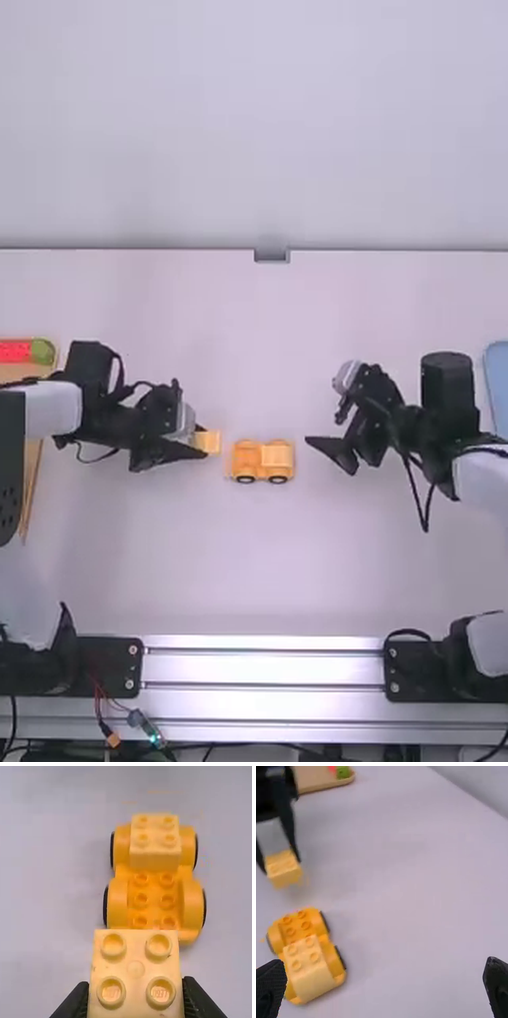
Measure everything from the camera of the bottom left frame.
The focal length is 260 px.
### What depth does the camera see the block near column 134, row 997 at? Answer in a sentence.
The block near column 134, row 997 is at a depth of 3.3 inches.

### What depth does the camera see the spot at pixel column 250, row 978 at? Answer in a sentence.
The spot at pixel column 250, row 978 is at a depth of 6.0 inches.

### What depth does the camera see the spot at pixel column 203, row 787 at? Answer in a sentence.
The spot at pixel column 203, row 787 is at a depth of 10.2 inches.

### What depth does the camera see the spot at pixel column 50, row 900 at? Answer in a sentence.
The spot at pixel column 50, row 900 is at a depth of 7.5 inches.

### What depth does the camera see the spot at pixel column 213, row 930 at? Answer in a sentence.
The spot at pixel column 213, row 930 is at a depth of 6.8 inches.

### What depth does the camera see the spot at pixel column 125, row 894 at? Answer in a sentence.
The spot at pixel column 125, row 894 is at a depth of 5.9 inches.

